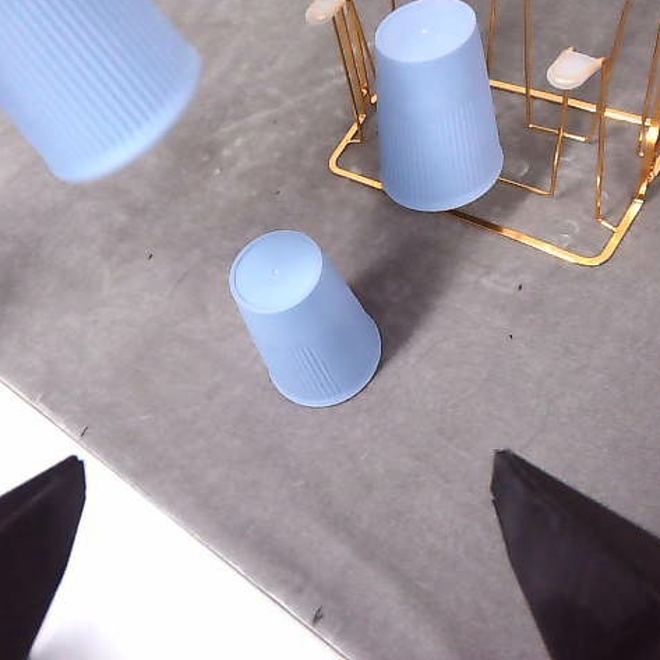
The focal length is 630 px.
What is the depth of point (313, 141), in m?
0.549
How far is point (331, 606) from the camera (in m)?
0.365
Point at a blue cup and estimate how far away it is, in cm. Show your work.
Pixel: (316, 339)
Endpoints: (254, 340), (353, 295)
Apparent size = sqrt((353 - 254)^2 + (340 - 295)^2) = 109 px
Real size ≈ 6.6 cm
Distance = focal length * real size / apparent size = 630 * 6.6 / 109 = 38.1 cm
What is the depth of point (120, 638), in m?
0.392
